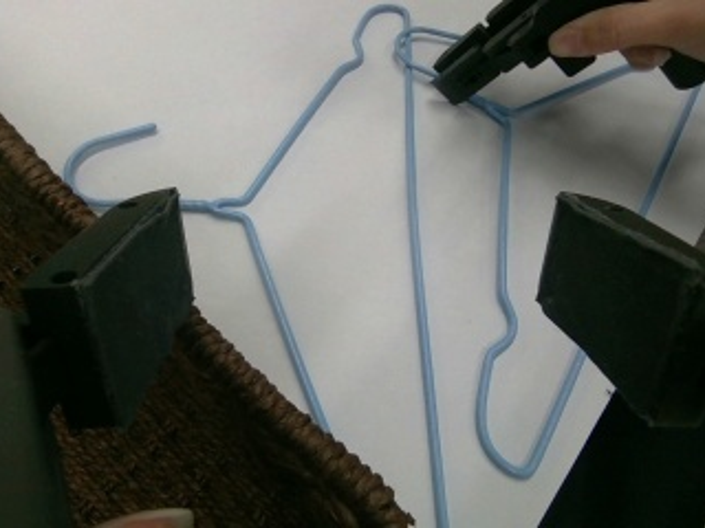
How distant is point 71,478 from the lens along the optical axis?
0.591 feet

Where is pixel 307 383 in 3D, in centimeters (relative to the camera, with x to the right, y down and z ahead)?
(-2.1, 5.4, 21.6)

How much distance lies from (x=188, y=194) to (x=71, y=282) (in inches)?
7.92

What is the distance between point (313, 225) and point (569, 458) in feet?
0.548

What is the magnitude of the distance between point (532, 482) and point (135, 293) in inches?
7.73

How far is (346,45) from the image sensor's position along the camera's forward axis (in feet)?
1.103

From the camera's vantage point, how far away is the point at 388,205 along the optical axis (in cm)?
27.3

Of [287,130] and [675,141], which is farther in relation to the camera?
[675,141]

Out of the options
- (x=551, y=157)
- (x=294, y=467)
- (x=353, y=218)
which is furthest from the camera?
(x=551, y=157)

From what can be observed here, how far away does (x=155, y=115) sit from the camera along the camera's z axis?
280 millimetres

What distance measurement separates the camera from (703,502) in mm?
234

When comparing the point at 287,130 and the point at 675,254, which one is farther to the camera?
the point at 287,130

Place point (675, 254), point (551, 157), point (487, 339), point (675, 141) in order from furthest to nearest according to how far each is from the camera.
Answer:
point (675, 141) → point (551, 157) → point (487, 339) → point (675, 254)

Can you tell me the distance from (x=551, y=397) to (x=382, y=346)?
0.085 metres

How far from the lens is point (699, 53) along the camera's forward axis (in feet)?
0.776

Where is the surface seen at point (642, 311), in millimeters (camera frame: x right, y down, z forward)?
(48, 8, 80)

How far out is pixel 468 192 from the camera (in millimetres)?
286

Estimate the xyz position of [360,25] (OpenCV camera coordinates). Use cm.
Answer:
(0.6, -17.5, 34.7)

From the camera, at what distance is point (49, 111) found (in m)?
0.270

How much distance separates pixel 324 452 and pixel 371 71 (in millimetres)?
289

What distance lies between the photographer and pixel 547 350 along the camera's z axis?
243 mm

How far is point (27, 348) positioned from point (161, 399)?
144mm

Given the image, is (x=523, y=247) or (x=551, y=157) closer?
(x=523, y=247)
